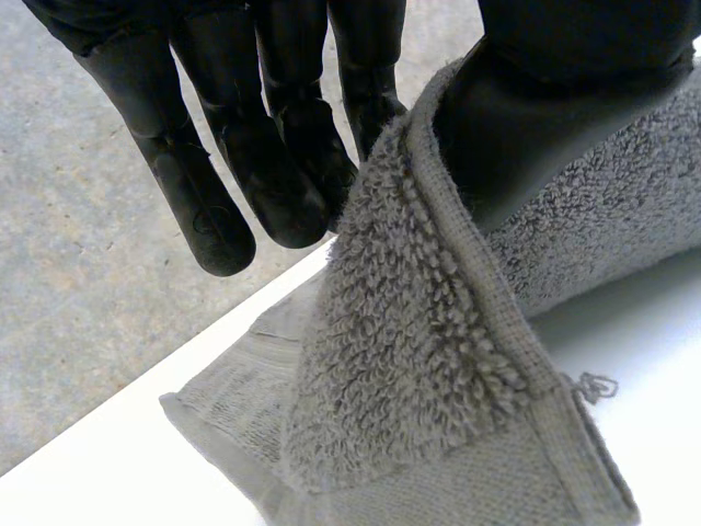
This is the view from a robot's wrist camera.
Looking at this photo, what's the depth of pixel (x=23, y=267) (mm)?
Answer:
468 mm
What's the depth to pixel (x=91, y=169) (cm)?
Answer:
49.7 cm
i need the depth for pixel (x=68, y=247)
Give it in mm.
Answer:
488 mm
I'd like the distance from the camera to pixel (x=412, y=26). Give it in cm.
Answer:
72.0 cm
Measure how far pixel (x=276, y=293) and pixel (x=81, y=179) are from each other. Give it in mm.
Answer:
263 mm
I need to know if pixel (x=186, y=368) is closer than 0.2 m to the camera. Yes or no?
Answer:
no
